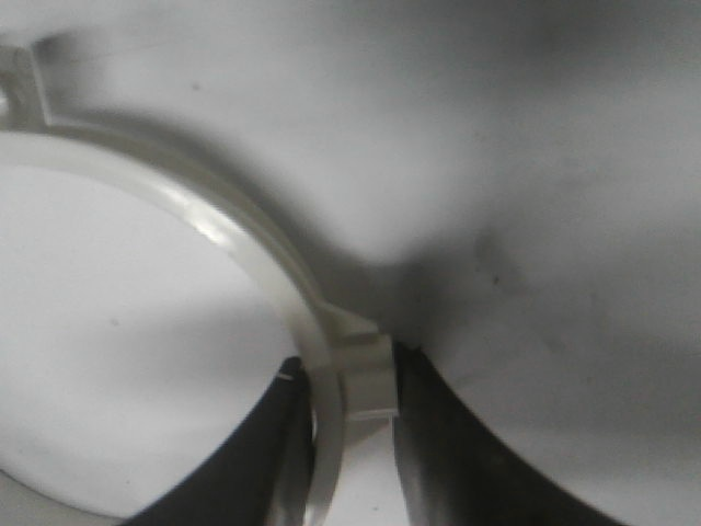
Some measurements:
the spot at (652,89)/the spot at (65,290) farther from lens = the spot at (65,290)
depth to the spot at (50,99) = 12.2 centimetres
nearer to lens (the spot at (279,448) / the spot at (231,56)) = the spot at (279,448)
Euclidean distance the spot at (652,89) to the spot at (20,229) = 14.6 centimetres
depth at the spot at (20,229) = 13.4 centimetres
Distance (the spot at (231,56), the spot at (279,448)) = 8.0 centimetres
